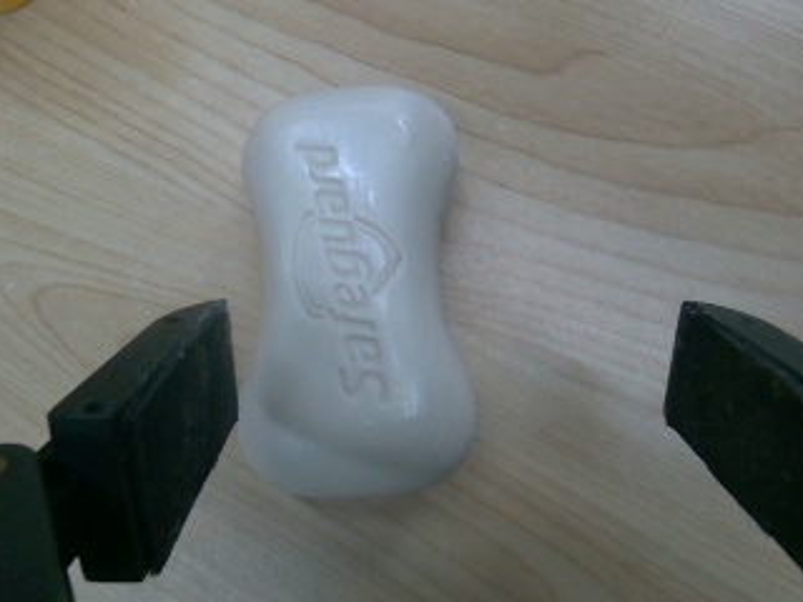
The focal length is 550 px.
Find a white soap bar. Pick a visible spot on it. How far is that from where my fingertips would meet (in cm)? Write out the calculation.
Where the fingertips would meet: at (451, 332), depth ≈ 11.2 cm
White soap bar: at (360, 407), depth ≈ 10.5 cm
Ahead = object depth - fingertip depth = 10.5 - 11.2 = -0.7 cm
Right of the fingertips ≈ -1.8 cm
Down from the fingertips ≈ 1.4 cm
Total distance = √(ahead² + right² + down²) = √((-0.7)² + (-1.8)² + 1.4²) = 2.4 cm
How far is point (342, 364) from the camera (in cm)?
10.6
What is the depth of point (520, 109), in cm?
14.7
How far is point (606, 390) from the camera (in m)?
0.130
